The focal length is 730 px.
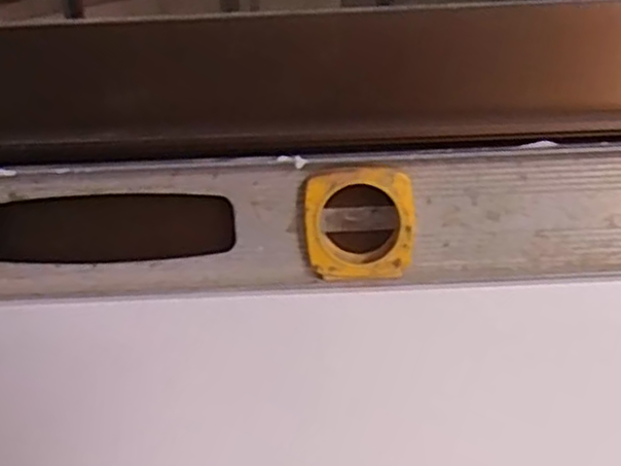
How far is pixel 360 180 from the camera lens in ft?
0.974

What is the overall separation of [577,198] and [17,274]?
241 mm

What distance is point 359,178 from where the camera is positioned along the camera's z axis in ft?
0.975

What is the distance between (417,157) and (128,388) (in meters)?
0.167

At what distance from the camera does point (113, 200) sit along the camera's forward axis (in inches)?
12.61

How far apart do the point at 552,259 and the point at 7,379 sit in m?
0.237

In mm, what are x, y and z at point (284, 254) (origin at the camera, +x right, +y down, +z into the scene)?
(-10, 10, 312)

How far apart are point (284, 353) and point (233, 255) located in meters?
0.057

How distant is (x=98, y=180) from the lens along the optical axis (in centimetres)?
31.1

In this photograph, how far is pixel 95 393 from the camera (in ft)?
1.094

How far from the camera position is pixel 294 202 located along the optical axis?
31.1cm

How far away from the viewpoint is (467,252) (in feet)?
1.012

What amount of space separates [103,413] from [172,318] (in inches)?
2.49

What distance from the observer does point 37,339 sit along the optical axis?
0.310 m

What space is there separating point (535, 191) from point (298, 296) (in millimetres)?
111

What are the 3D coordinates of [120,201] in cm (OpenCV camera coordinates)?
(-8.0, -1.3, 32.2)

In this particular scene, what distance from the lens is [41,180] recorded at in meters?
0.313

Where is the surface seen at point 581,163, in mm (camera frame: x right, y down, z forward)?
(115, -29, 299)
